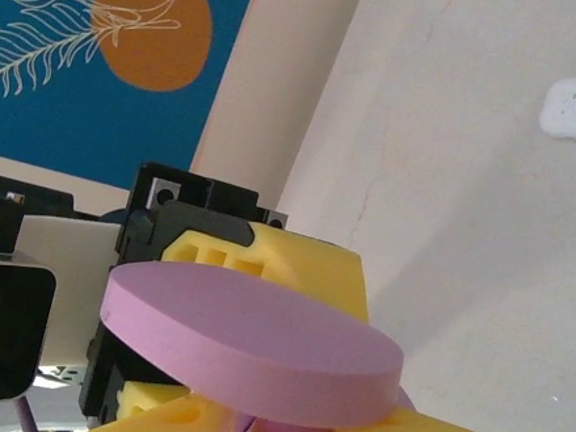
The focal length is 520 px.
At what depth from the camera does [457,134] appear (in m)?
0.496

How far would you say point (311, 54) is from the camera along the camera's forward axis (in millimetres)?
776

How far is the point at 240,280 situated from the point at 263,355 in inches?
1.38

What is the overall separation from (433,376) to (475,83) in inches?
10.77

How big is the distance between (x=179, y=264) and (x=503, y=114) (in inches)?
16.58

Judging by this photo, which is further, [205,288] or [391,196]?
[391,196]

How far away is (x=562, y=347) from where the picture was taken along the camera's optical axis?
0.360 meters

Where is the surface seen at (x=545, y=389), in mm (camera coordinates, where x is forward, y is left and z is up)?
(364, -182, -123)

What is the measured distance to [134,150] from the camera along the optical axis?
0.725 meters

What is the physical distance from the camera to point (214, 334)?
0.234 ft

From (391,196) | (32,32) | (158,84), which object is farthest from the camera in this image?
(158,84)

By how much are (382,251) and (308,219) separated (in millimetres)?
163

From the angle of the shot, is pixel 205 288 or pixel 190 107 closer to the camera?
pixel 205 288

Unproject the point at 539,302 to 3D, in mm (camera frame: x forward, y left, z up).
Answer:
(382, -186, -64)

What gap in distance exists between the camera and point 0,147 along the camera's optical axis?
65.8 cm

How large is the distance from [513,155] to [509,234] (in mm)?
68

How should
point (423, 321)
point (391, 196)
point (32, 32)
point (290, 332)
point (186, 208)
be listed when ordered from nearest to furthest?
point (290, 332) → point (186, 208) → point (423, 321) → point (391, 196) → point (32, 32)

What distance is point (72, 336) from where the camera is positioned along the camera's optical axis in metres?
0.173

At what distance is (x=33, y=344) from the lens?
0.486ft

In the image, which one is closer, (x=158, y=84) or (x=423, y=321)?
(x=423, y=321)

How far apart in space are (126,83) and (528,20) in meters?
0.487

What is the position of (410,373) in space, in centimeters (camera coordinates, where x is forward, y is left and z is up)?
(47.2, -11.2, -14.5)

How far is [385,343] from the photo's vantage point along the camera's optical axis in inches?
3.41
